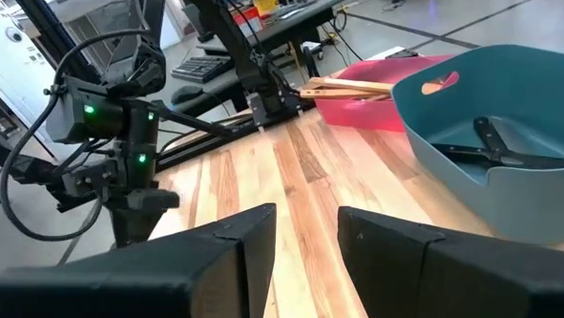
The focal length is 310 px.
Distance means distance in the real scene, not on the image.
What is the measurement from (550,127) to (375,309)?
484 mm

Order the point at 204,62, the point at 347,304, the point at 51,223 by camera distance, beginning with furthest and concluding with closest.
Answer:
the point at 51,223
the point at 204,62
the point at 347,304

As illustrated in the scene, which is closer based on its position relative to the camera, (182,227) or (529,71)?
(529,71)

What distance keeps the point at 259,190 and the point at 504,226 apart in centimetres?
38.1

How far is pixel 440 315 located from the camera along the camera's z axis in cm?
5.7

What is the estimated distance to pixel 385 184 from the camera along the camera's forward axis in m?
0.472

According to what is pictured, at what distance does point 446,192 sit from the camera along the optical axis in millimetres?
417

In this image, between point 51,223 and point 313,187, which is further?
point 51,223

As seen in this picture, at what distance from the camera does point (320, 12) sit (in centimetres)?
113.6

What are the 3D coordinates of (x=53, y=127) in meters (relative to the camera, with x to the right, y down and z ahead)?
(-0.277, -0.038, 0.372)

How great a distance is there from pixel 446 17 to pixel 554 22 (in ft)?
3.792

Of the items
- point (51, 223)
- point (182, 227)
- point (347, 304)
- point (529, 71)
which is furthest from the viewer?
point (51, 223)

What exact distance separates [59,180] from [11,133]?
4.025 m

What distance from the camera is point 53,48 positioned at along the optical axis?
0.652 meters

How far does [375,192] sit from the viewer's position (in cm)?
46.6

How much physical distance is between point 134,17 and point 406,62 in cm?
53.7

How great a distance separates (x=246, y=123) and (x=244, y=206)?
0.312 meters

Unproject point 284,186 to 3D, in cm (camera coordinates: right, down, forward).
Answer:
(0.5, 5.1, 56.4)

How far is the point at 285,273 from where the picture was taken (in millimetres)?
402

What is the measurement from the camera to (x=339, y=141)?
0.618 meters

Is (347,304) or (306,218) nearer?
(347,304)

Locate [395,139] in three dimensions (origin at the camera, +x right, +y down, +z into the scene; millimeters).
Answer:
(205, -34, 556)

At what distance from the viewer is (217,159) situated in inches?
29.92
